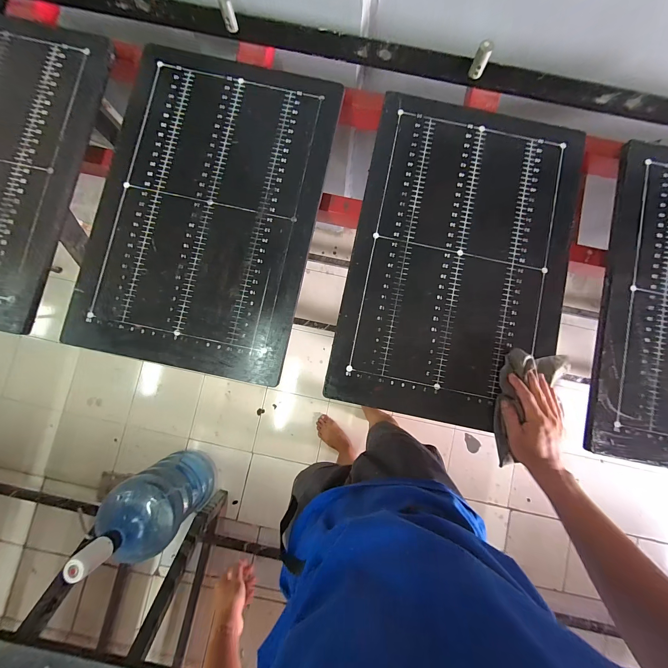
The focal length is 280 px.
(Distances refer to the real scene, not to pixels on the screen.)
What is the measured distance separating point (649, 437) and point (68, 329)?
105.0cm

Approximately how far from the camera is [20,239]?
1.755 ft

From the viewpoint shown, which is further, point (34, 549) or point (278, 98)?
point (34, 549)

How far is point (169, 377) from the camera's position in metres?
1.478

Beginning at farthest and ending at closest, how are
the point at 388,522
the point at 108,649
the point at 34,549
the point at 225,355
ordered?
the point at 34,549
the point at 108,649
the point at 225,355
the point at 388,522

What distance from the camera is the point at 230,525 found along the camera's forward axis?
1343 millimetres

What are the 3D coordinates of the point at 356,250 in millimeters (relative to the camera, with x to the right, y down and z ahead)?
(42, -154, 522)

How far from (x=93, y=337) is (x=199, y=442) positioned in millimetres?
1056

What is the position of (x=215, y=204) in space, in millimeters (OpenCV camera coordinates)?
(-221, -241, 529)

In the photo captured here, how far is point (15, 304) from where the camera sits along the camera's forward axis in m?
0.513

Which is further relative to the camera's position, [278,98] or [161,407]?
[161,407]

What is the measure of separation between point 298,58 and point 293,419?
129.3cm

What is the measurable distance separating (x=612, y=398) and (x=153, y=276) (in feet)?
2.833

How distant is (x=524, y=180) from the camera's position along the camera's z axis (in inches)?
21.43

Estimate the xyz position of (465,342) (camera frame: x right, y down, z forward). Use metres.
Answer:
(0.238, 0.016, 0.513)

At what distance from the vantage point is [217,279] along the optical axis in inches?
20.53

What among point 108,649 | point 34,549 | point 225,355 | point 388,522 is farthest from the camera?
point 34,549

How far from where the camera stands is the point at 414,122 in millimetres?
549

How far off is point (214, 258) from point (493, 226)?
52.3 cm

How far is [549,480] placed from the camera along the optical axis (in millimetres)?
428

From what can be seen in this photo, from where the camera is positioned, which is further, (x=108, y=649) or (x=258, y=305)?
(x=108, y=649)

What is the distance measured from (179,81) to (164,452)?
5.359 ft

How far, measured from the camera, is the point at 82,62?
0.557 m
